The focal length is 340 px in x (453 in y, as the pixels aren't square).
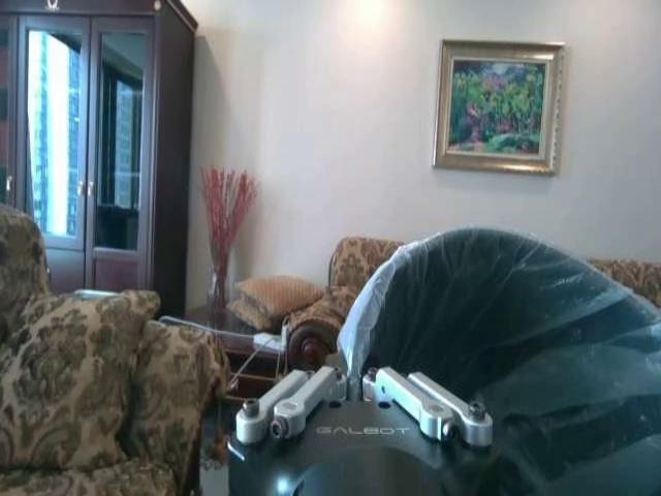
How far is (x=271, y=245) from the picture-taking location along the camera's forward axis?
251.0 cm

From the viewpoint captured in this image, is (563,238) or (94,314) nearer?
(94,314)

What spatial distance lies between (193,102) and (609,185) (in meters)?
3.014

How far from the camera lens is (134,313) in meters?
1.058

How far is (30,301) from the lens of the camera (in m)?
1.099

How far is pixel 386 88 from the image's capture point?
2416mm

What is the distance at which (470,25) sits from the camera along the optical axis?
2352 millimetres

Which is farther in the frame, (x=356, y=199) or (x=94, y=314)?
(x=356, y=199)

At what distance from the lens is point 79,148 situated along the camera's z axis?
222.8 cm

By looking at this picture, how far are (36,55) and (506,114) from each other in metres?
3.244

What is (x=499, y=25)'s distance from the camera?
233.4 cm

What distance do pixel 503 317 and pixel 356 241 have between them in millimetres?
1932

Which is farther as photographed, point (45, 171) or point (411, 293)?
point (45, 171)

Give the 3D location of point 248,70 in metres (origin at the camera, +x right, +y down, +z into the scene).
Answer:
(-0.653, -1.011, 2.532)

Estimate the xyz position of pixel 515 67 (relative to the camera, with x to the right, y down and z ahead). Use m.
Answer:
(1.250, -0.939, 2.306)

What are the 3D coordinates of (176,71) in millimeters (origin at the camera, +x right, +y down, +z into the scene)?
(-1112, -932, 2342)

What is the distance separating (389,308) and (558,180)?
2602 millimetres

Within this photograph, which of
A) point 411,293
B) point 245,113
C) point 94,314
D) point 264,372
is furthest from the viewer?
point 245,113

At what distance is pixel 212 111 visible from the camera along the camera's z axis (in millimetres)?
2568

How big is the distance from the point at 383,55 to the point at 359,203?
814 mm

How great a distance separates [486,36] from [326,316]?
1.902 m

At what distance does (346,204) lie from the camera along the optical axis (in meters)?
2.451

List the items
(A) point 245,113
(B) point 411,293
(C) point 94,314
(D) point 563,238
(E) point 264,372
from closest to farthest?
(B) point 411,293, (C) point 94,314, (E) point 264,372, (D) point 563,238, (A) point 245,113
